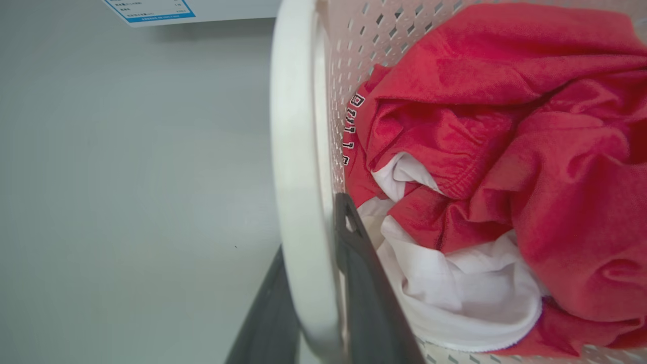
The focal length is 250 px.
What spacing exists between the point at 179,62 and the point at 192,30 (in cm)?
3.5

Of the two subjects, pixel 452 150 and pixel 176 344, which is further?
pixel 176 344

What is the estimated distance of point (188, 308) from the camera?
220mm

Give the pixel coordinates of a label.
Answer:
(151, 10)

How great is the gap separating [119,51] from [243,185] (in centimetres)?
19.0

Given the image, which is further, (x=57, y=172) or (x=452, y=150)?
(x=57, y=172)

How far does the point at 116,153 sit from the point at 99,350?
7.31 inches

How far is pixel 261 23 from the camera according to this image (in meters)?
0.248

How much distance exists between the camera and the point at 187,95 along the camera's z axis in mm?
242

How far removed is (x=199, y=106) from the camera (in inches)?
9.56

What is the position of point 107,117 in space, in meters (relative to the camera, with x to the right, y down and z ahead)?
(-0.217, -0.076, 0.236)

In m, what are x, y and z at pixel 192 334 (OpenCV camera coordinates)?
(-0.119, 0.127, 0.216)

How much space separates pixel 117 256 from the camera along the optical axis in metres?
0.227

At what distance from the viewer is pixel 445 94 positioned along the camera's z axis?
0.526ft

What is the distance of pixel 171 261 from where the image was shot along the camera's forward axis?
0.228 m

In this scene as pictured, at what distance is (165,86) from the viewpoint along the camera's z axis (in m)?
0.241

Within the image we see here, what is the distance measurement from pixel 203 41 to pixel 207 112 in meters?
0.073
